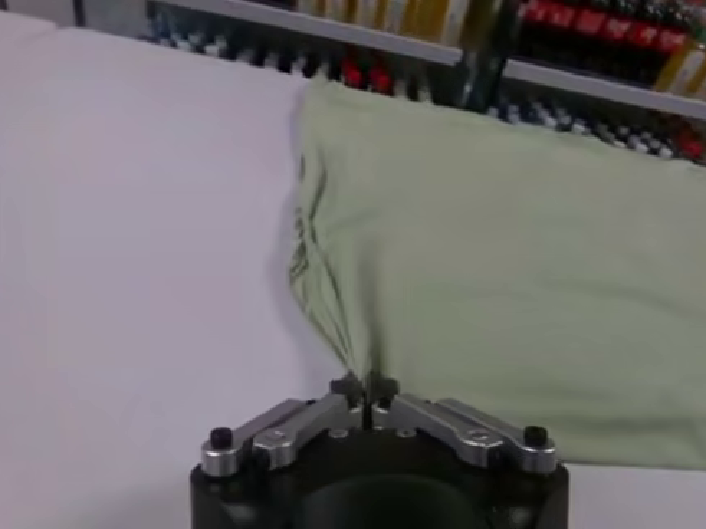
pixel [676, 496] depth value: 9.9 inches.
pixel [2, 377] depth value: 8.5 inches.
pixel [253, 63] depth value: 51.4 inches.
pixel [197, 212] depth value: 13.0 inches.
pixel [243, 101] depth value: 18.6 inches.
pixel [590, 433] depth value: 10.6 inches.
